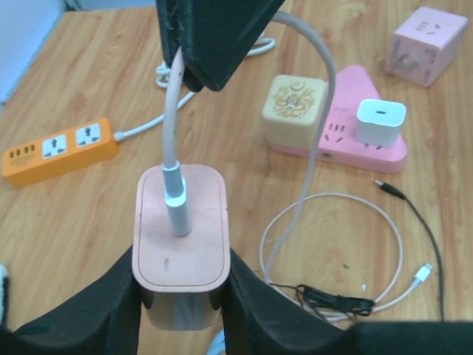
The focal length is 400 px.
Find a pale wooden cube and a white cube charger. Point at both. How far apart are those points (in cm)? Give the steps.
Pale wooden cube: at (294, 100), depth ≈ 41.0 cm
White cube charger: at (379, 121), depth ≈ 39.1 cm
Offset in the image plane ≈ 8.2 cm
Depth offset = 41.0 - 39.1 = 1.9 cm
Straight-line distance = √(offset in the image plane² + depth offset²) = √(8.2² + 1.9²) = 8.4 cm
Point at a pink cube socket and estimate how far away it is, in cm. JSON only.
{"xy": [423, 44], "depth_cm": 45.5}
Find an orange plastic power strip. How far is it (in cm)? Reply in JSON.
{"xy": [60, 149], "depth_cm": 53.8}
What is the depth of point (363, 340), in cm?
3.9
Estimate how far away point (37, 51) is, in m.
0.74
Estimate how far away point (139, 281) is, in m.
0.11
